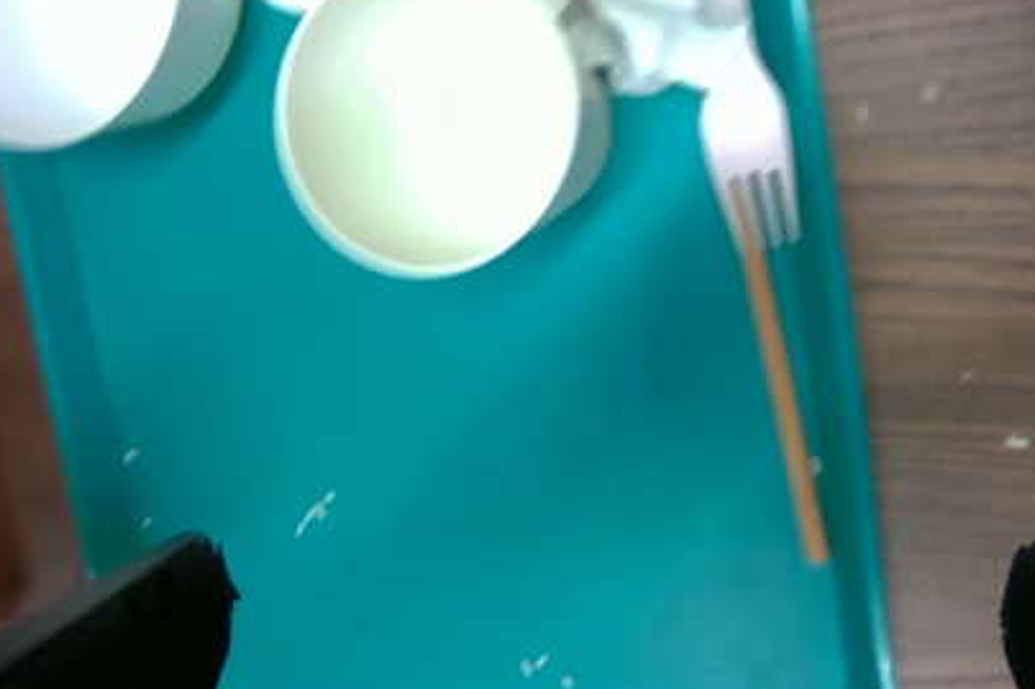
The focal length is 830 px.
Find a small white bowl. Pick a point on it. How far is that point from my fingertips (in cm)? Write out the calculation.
Where the fingertips would meet: at (613, 583), depth: about 9.5 cm
Small white bowl: at (444, 129), depth: about 21.8 cm
Ahead = object depth - fingertip depth = 21.8 - 9.5 = 12.3 cm
Right of the fingertips: about -4.5 cm
Down from the fingertips: about -7.4 cm
Total distance = sqrt(ahead^2 + right^2 + down^2) = sqrt(12.3^2 + (-4.5)^2 + (-7.4)^2) = 15.0 cm
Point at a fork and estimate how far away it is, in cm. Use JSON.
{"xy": [744, 139], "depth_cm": 25.1}
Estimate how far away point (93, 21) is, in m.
0.299
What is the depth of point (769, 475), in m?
0.275
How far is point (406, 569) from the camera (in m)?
0.309
